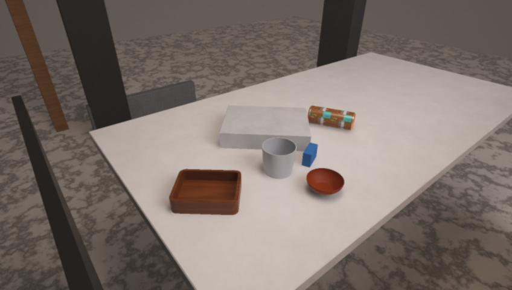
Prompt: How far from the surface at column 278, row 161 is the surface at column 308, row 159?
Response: 10cm

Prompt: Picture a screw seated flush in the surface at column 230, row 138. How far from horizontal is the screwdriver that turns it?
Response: 0 deg

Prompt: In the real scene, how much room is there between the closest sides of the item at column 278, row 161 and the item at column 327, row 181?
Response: 4cm

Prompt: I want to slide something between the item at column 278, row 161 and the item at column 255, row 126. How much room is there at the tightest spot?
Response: 5cm

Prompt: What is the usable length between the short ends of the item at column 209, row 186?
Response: 12cm

